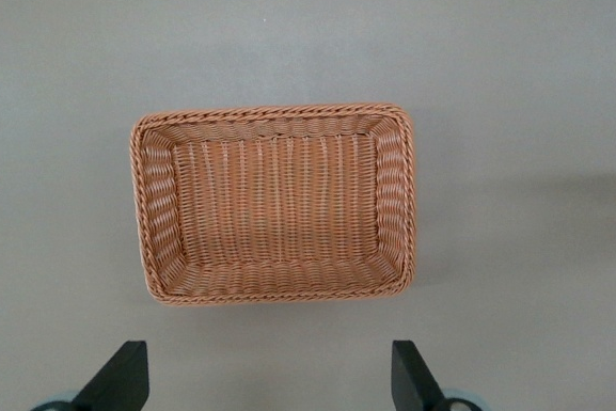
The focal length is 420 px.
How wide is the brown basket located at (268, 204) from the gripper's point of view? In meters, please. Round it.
0.24 m or so.
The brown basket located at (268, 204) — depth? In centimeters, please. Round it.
57 cm or so.
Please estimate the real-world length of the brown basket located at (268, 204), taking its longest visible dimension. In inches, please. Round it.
It's 13 in long.
